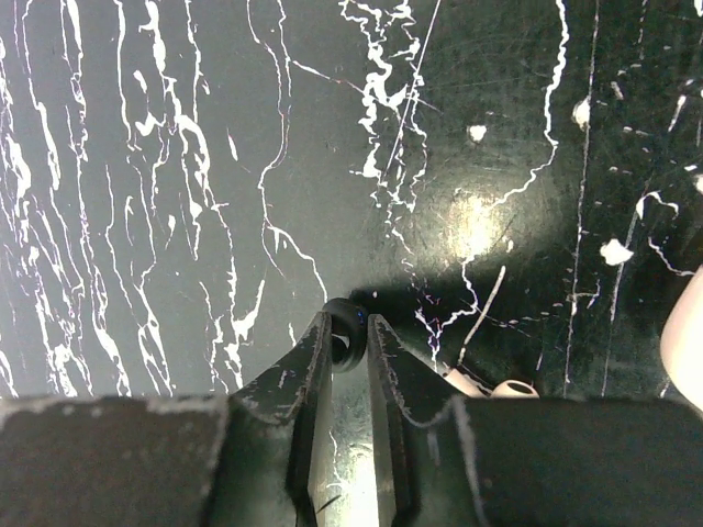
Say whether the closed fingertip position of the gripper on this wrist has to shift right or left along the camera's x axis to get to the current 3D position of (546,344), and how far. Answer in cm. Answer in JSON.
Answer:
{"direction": "right", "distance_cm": 5.7}

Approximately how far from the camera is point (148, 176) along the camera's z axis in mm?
215

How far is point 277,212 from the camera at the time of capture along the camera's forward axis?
6.73 inches

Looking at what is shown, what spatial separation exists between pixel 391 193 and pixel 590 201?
5.8 cm

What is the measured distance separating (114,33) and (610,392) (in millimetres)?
254

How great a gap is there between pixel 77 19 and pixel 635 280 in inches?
10.92

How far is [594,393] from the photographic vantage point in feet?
0.391

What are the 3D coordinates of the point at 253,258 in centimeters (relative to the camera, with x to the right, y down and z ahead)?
(-4.4, -0.4, 18.5)

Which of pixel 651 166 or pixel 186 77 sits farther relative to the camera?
pixel 186 77

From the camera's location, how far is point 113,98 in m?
0.218

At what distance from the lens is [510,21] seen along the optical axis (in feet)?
0.365

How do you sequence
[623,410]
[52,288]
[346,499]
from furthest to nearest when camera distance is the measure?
[52,288] > [346,499] > [623,410]

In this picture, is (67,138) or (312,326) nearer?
(312,326)

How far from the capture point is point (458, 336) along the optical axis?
0.139 metres

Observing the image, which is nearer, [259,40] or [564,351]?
[564,351]

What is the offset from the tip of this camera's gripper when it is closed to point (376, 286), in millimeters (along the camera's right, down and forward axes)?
(9, -13, 3)

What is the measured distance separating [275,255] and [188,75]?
0.087 m

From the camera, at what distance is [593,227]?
0.111 meters

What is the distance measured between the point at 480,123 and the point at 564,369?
0.074 metres

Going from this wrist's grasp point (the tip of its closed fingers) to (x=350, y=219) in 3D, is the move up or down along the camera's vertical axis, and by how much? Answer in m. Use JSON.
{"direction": "up", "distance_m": 0.037}

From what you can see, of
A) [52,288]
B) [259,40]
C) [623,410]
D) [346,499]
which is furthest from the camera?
[52,288]

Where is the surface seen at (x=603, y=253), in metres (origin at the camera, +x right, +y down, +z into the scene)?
(0.064, -0.004, 0.111)

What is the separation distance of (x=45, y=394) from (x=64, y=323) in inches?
4.09

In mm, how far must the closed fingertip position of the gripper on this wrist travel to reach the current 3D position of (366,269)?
20

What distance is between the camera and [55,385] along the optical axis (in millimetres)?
350

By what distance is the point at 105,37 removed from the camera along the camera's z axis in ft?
0.691

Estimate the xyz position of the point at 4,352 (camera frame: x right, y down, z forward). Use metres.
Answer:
(-0.335, 0.081, 0.406)
